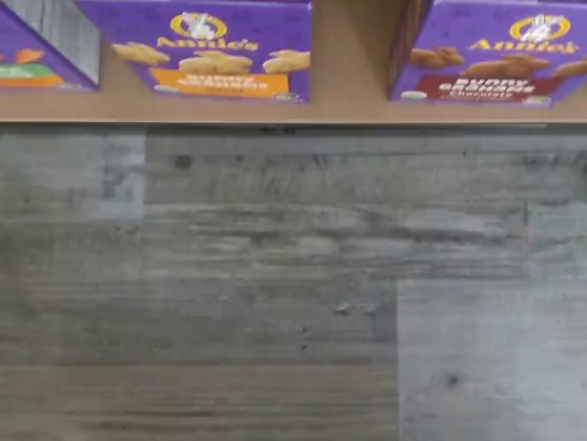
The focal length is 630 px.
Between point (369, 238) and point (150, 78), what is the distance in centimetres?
25.3

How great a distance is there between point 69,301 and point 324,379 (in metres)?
0.257

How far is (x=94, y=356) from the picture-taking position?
0.608m

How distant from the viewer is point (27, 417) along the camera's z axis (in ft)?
1.981

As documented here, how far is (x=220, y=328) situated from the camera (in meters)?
0.609

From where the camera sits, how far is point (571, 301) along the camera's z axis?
60.8 cm

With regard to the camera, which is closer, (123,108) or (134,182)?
(123,108)

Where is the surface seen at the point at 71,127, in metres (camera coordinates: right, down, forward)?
(-0.220, -0.091, 0.631)

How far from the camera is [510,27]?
0.390m

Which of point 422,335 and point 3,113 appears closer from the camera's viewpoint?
point 3,113

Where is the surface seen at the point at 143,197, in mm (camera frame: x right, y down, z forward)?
(-147, -23, 623)

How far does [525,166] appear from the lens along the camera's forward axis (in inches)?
24.46

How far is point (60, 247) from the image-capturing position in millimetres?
619

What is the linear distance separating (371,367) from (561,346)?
17.9 cm

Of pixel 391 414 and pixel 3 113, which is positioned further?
pixel 391 414

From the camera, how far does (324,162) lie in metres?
0.624

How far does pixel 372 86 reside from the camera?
1.839 feet

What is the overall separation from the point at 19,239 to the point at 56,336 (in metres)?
0.101

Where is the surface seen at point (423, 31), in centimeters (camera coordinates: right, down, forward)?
(8.1, -11.8, 40.2)

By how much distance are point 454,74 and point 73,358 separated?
431mm
